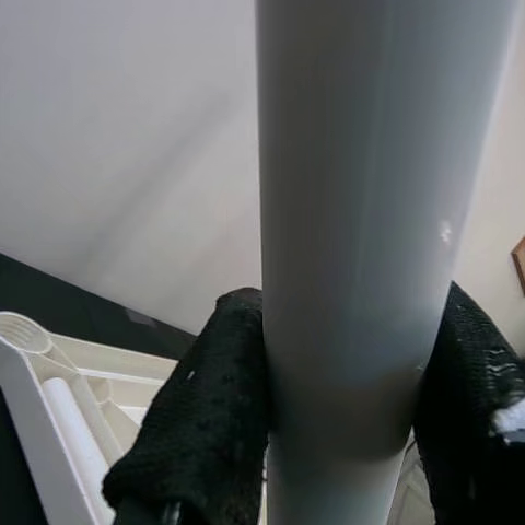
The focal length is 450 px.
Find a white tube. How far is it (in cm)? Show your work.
Pixel: (84, 453)
Opposite edges: (68, 455), (97, 444)
Size in pixels = √((97 - 68)² + (455 - 444)²) = 31 px
True size ≈ 2.3 cm
Depth = focal length × true size / size in pixels = 450 × 2.3 / 31 = 33.4 cm
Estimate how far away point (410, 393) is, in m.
0.071
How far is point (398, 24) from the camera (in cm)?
5.1
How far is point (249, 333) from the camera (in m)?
0.073
